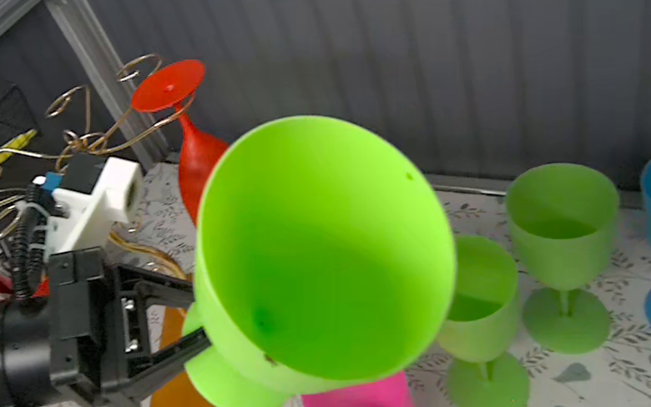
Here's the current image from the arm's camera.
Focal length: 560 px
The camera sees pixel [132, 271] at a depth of 12 inches.
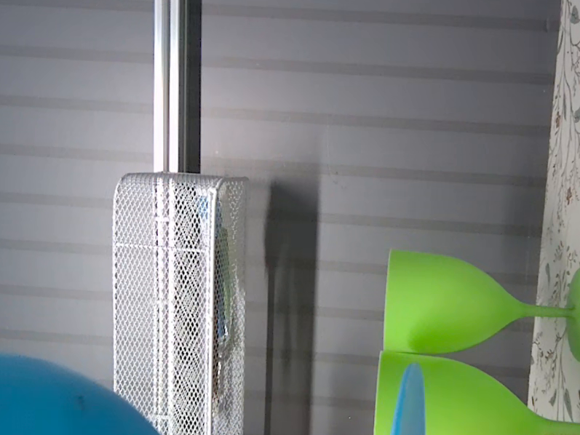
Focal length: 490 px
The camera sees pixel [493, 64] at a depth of 22 inches.
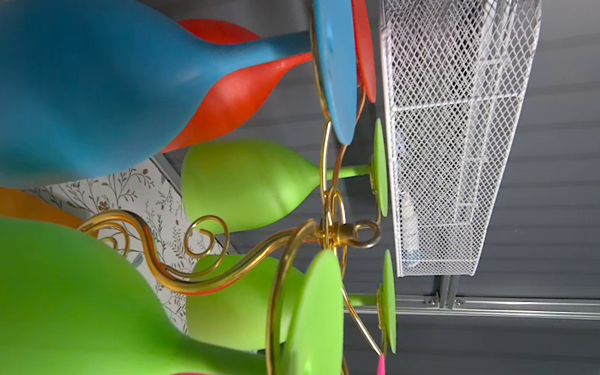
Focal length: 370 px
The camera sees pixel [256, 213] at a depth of 12 inches.
